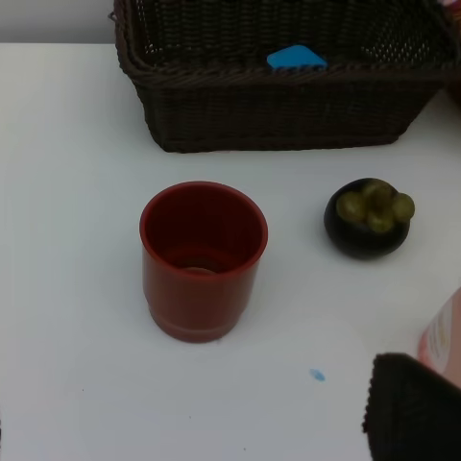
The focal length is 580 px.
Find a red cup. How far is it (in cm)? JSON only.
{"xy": [202, 230], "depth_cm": 42.0}
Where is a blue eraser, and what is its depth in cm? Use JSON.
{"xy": [298, 55], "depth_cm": 58.7}
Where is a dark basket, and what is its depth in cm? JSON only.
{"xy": [193, 55], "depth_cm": 62.2}
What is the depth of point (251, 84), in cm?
45.3
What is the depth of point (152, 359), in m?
0.40
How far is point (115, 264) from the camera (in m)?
0.45
